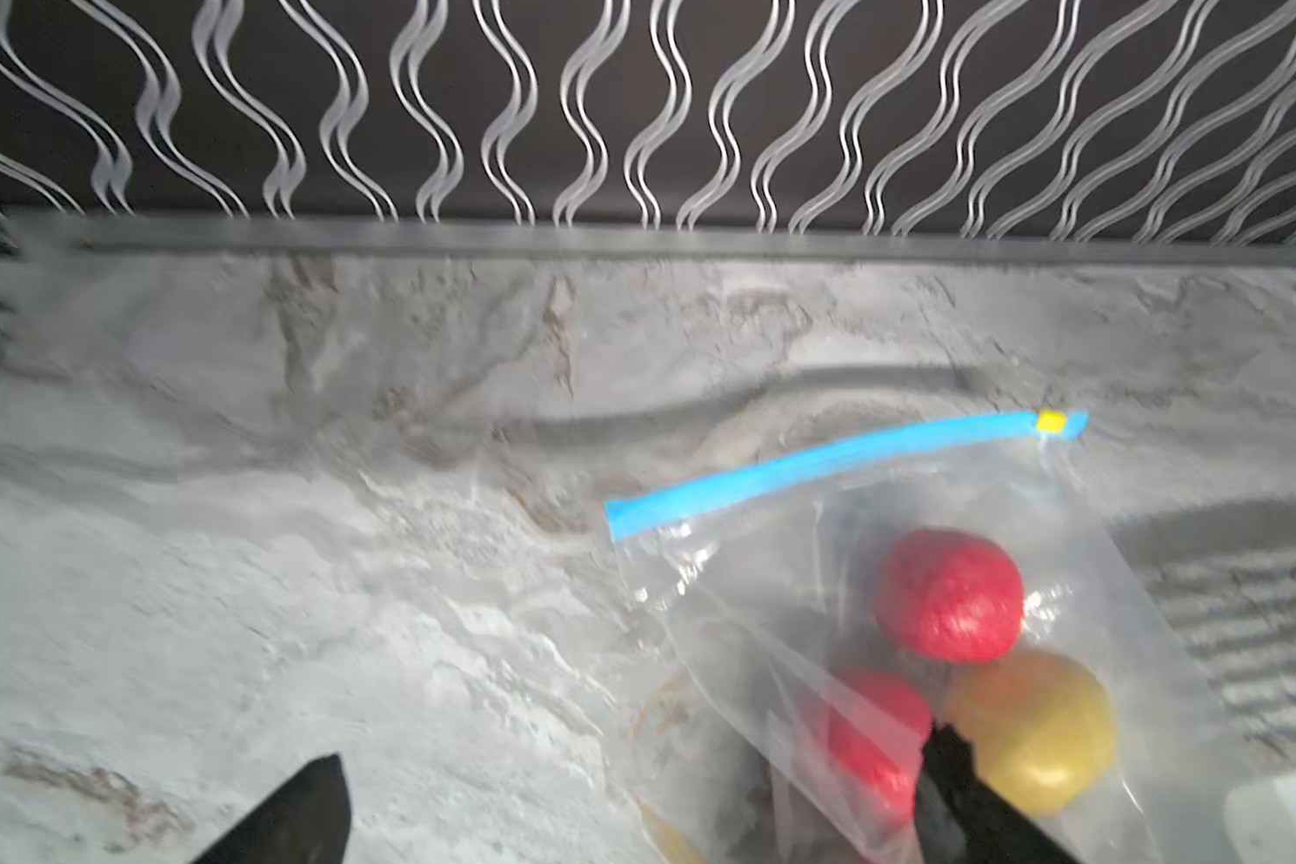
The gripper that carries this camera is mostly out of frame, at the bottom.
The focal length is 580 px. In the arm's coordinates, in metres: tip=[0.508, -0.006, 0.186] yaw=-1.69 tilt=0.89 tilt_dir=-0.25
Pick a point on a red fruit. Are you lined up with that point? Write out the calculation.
Red fruit: at (949, 584)
Where the gripper would land if lowered vertically: (565, 755)
Offset right in the image ≈ 0.154 m
Offset up in the image ≈ 0.061 m
Image right, in the arm's axes = (cos(yaw), sin(yaw)) = (cos(-1.69), sin(-1.69)) = (-0.119, -0.993)
Image up, in the arm's axes = (-sin(yaw), cos(yaw)) = (0.993, -0.119)
Move = offset right × image right + offset up × image up = 0.154 × (-0.119, -0.993) + 0.061 × (0.993, -0.119) = (0.042, -0.160) m
New position = tip + move = (0.508, -0.006) + (0.042, -0.160) = (0.550, -0.166) m
Distance to move = √(0.042² + (-0.160)²) = 0.165 m
Lined up (within 0.02 m)? 0.165 ≥ 0.02, so no
